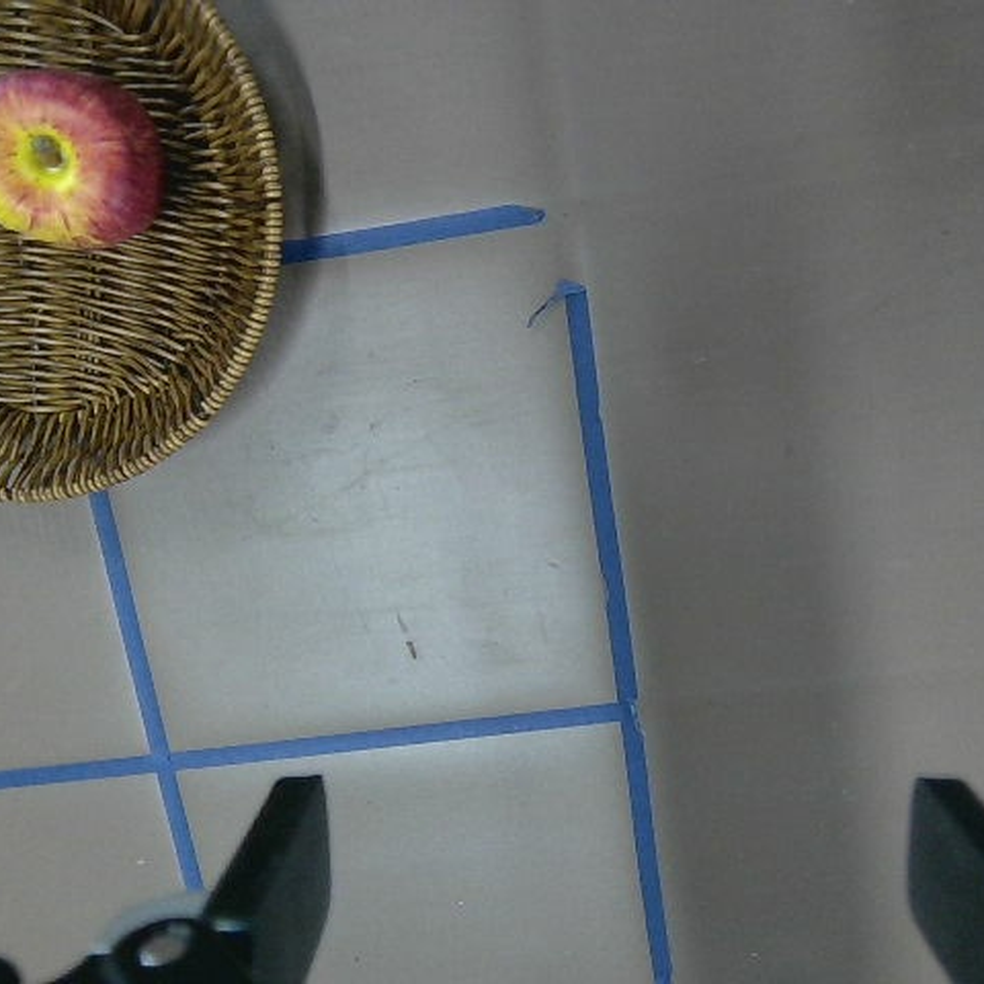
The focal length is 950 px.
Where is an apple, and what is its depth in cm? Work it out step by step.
Pixel: (60, 148)
Edges: (51, 243), (80, 71)
Size in the image = sqrt((80 - 51)^2 + (243 - 71)^2) = 174 px
Physical size ≈ 6.3 cm
Distance = focal length * physical size / size in the image = 950 * 6.3 / 174 = 34.4 cm
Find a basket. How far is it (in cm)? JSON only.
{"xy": [56, 367], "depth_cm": 42.8}
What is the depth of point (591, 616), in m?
0.447
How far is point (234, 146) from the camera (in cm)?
39.3
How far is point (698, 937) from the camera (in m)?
0.480
